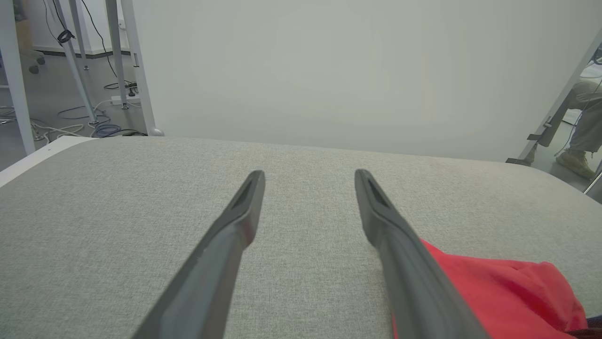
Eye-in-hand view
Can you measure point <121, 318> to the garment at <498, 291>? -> roughly 35.1 centimeters
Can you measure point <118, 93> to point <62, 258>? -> roughly 180.4 centimeters
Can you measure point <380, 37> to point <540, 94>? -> roughly 51.6 centimeters
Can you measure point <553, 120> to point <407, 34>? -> roughly 56.9 centimeters
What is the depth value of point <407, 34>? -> roughly 55.6 centimeters
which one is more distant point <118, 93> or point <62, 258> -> point <118, 93>
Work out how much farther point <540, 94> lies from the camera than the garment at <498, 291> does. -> roughly 40.7 centimeters
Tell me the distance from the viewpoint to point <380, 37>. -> roughly 56.1 centimeters
